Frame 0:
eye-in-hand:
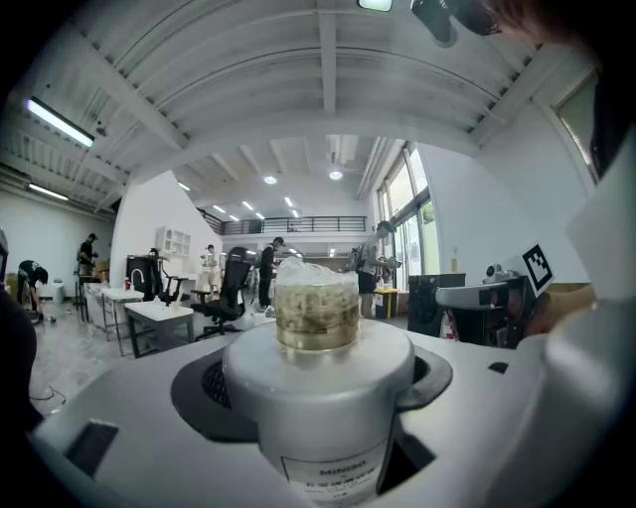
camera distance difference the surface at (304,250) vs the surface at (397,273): 8.2 ft
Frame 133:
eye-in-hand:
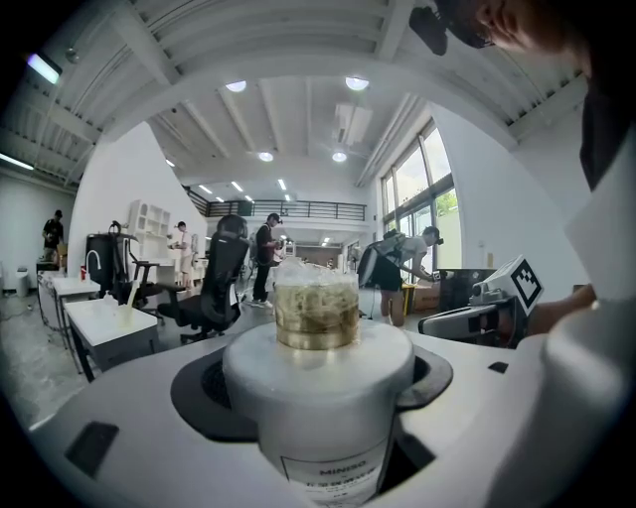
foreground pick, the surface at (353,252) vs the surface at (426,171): The surface at (426,171)
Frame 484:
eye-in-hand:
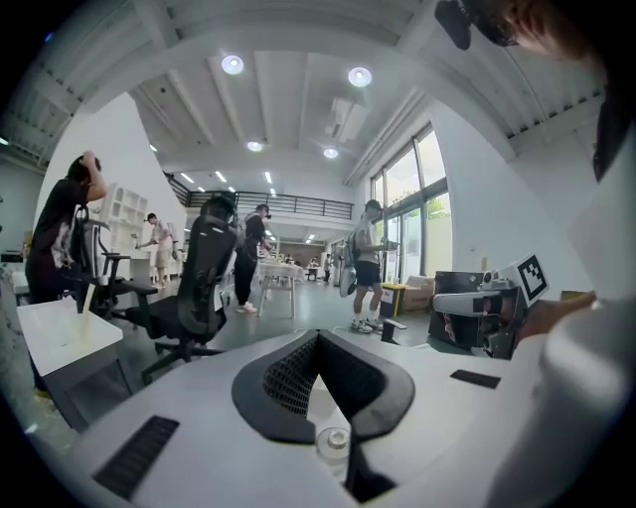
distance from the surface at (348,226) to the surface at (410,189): 10.1 ft
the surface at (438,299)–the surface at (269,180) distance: 21.8 ft
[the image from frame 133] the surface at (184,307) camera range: 2.7 ft
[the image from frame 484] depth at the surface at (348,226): 20.5 ft
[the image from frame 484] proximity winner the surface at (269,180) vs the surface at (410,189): The surface at (410,189)
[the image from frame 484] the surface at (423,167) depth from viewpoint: 9.6 ft
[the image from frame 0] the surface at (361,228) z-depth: 22.2 ft
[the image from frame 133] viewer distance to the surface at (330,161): 19.5 ft
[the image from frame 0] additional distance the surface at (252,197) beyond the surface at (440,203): 15.4 ft
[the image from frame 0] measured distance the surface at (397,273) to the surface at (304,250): 13.4 ft
